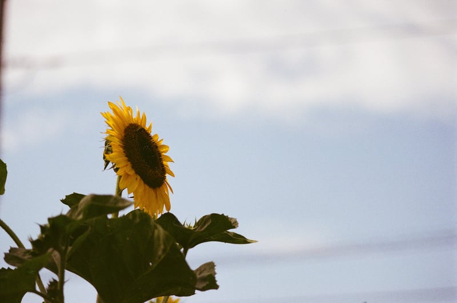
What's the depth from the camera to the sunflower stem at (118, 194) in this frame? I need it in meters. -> 1.494 metres
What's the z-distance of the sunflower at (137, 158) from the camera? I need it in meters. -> 1.567 metres
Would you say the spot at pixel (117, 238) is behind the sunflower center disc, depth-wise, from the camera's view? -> no
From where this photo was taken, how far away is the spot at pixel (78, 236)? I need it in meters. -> 1.115 metres
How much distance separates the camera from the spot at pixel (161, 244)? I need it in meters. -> 1.075 metres
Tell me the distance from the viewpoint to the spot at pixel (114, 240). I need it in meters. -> 1.110 metres
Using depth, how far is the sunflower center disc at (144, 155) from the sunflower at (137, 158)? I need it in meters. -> 0.030 metres
